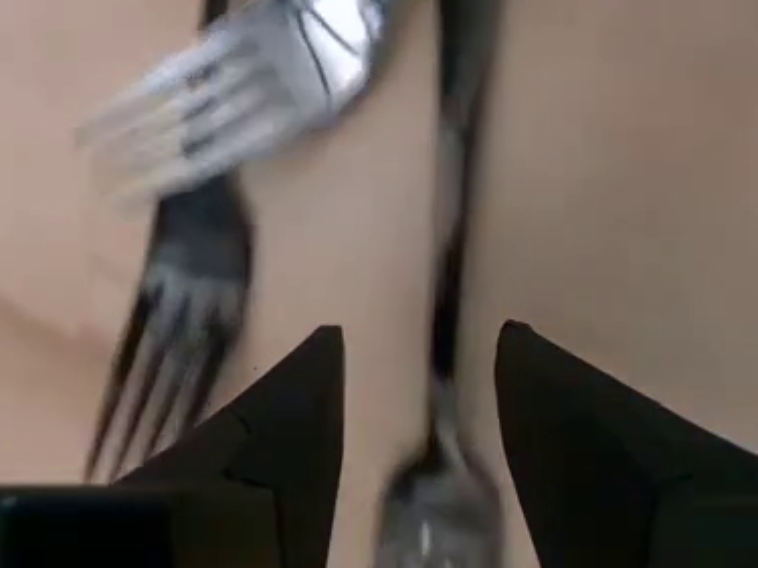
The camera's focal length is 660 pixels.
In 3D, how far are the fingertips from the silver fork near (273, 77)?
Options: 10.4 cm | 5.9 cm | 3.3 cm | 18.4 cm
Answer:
5.9 cm
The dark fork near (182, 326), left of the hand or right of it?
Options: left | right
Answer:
left
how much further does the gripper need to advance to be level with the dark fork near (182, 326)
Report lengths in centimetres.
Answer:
3.1 cm.
